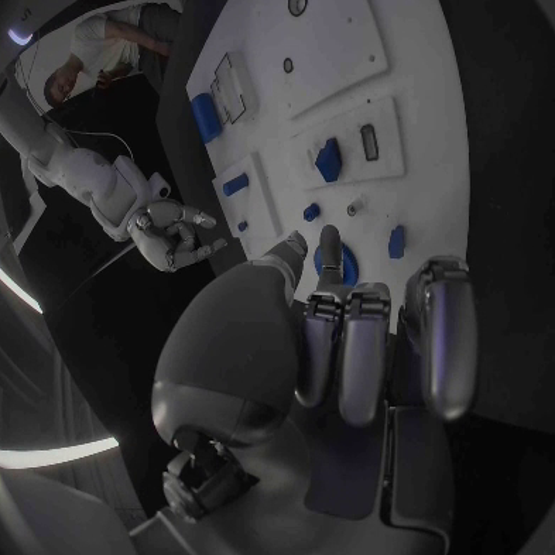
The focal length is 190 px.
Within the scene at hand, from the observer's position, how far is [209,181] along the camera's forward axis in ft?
1.289

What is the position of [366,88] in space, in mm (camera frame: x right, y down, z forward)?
(72, -123, 116)

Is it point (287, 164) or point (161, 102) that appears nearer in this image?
point (287, 164)

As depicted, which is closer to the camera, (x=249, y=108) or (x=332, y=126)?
(x=332, y=126)

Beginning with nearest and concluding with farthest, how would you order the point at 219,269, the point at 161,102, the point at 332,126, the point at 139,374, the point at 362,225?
the point at 332,126 → the point at 362,225 → the point at 161,102 → the point at 219,269 → the point at 139,374

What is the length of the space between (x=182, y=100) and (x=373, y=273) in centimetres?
44.9

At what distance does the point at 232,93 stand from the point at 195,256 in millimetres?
214

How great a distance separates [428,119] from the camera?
0.313 feet

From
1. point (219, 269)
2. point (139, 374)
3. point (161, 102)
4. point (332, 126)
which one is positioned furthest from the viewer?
point (139, 374)

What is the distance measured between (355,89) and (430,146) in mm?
72

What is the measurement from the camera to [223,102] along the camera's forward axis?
218mm

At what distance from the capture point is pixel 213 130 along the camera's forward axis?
0.256m

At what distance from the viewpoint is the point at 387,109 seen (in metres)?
0.108

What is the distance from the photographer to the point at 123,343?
0.773m

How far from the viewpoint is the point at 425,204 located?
0.128 metres

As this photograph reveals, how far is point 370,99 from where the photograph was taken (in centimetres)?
11.9

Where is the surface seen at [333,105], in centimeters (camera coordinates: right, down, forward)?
(5.0, -12.5, 14.3)

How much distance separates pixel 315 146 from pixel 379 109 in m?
0.070

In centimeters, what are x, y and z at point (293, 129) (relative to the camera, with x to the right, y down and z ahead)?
(1.6, -13.0, 18.7)

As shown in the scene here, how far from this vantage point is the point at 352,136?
0.460 ft

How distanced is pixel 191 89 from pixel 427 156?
1.242 ft

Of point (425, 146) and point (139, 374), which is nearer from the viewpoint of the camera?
point (425, 146)

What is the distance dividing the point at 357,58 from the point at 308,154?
91mm
